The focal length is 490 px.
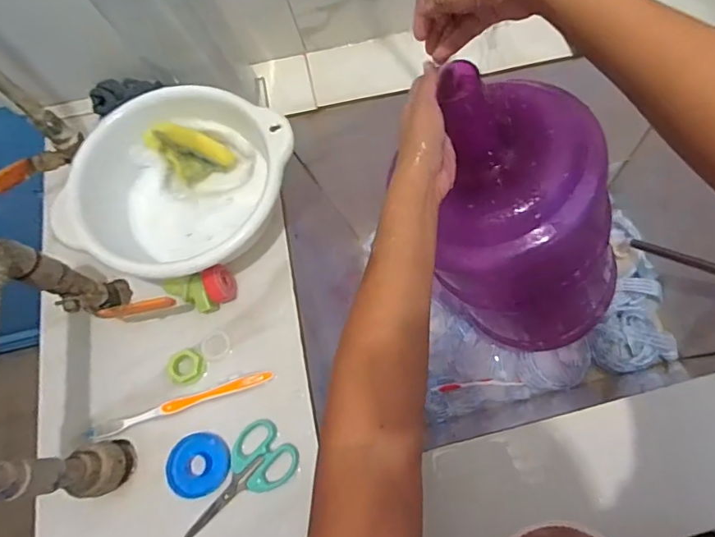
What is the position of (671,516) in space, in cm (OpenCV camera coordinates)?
(28.9, 22.9, 41.1)

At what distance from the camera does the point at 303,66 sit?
24.93 inches

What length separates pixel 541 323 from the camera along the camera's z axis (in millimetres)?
672

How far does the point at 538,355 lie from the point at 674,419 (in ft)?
1.257

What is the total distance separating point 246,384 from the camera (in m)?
0.519

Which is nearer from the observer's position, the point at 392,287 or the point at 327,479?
the point at 327,479

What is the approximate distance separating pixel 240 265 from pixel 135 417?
0.584 ft

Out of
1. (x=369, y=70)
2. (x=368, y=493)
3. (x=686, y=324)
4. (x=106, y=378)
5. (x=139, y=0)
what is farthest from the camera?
(x=686, y=324)

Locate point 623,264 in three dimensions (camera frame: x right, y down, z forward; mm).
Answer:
(496, -6, 836)

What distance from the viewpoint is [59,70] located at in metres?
0.618

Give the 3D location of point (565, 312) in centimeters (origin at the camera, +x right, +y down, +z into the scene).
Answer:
(29.4, 6.2, 64.8)

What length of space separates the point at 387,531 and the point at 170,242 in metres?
0.394

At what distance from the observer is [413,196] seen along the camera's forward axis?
1.322 ft

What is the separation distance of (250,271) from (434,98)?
0.280m

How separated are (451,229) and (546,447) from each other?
24.6cm

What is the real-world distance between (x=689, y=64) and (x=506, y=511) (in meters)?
0.404

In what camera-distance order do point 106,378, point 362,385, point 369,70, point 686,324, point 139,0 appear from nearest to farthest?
point 362,385 → point 139,0 → point 106,378 → point 369,70 → point 686,324

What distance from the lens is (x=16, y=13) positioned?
1.827 ft

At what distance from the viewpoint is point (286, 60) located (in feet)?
2.099

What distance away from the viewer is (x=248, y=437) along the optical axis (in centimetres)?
50.8

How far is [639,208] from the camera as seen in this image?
0.872 m

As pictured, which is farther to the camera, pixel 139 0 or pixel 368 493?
pixel 139 0

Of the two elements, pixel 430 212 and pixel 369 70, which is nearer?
pixel 430 212
